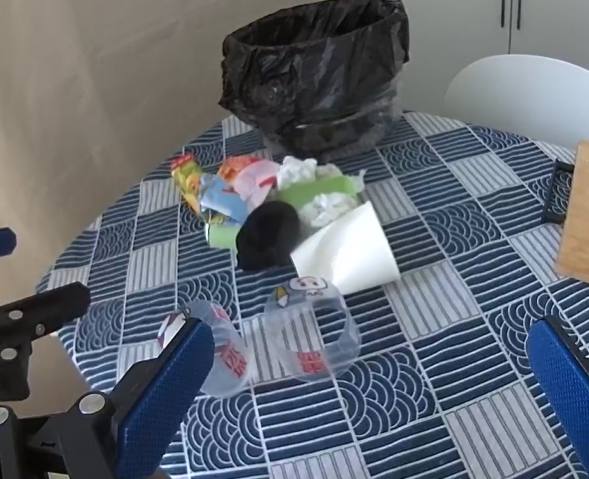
Looking at this photo, what's the depth of point (272, 85)?

44.3 cm

distance camera point (343, 46)

38.8 cm

I'd like the distance from the camera to point (62, 336).

42.2 cm

How far does the camera sit from point (561, 185)?

40.2 cm

